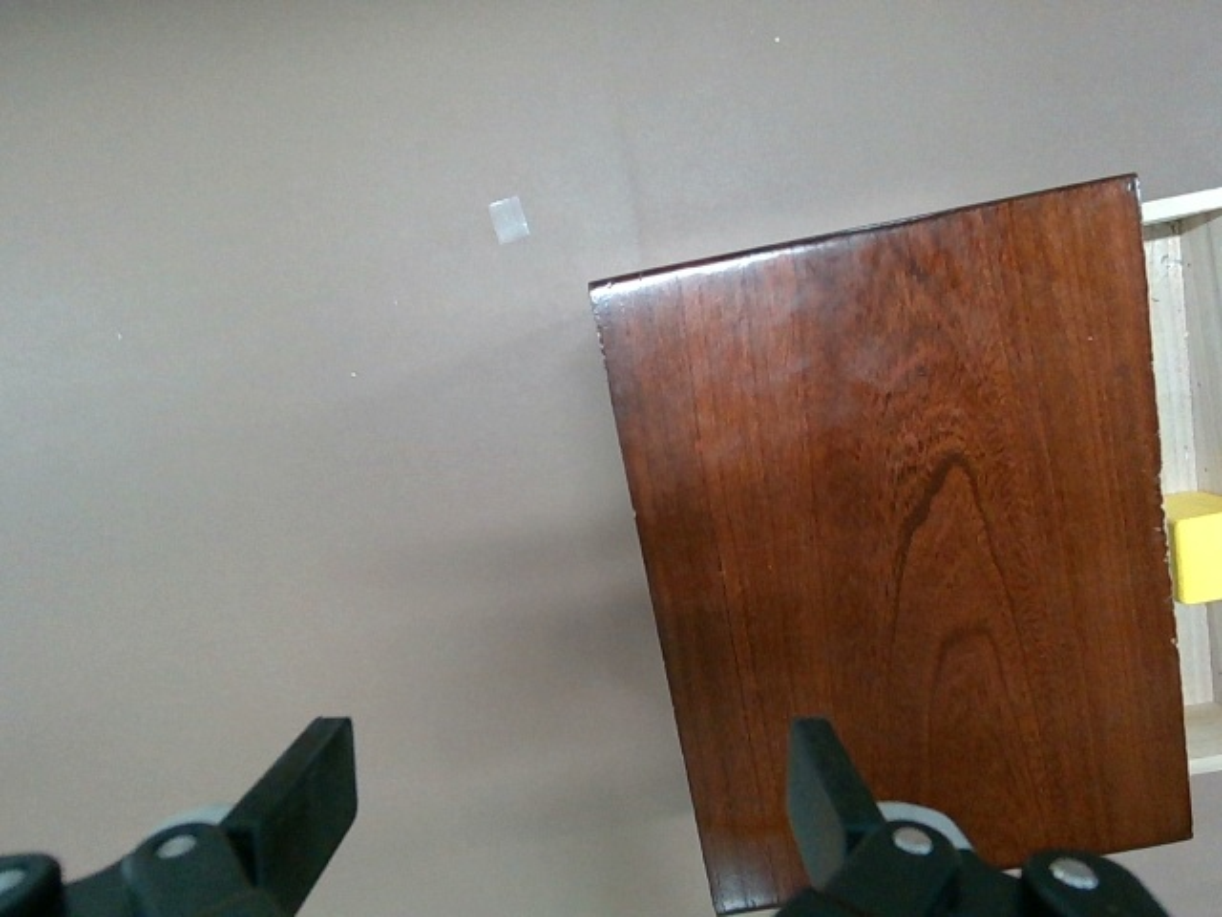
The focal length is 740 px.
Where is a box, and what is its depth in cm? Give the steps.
Location: (898, 537)
Edges: (653, 607), (1159, 506)
Apparent span = √((1159 - 653)² + (607 - 506)²) = 516 px
True span ≈ 25.2 cm
Distance = focal length · true span / apparent span = 740 · 25.2 / 516 = 36.1 cm
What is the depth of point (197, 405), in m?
0.573
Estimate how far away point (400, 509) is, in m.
0.582
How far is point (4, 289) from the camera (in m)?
0.562
